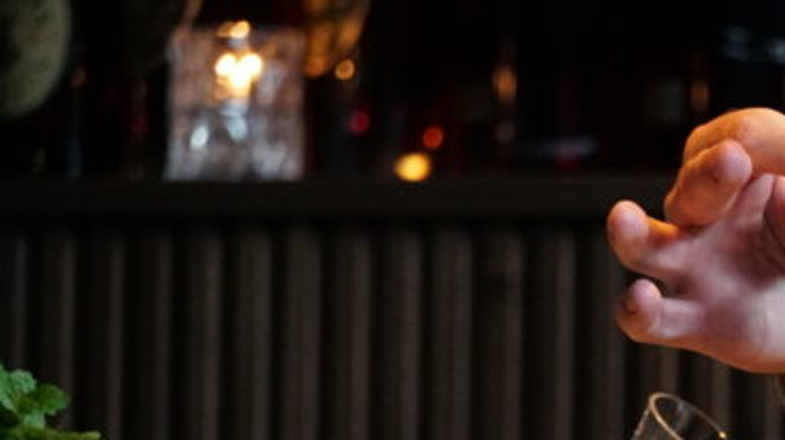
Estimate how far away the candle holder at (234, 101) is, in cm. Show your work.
Edges: (237, 21), (237, 180)
Actual span ≈ 8.6 cm
Apparent span = 180 − 21 = 159 px
Focal length ≈ 7980 px
Depth = focal length × actual span ÷ apparent span = 7980 × 8.6 ÷ 159 = 431.6 cm
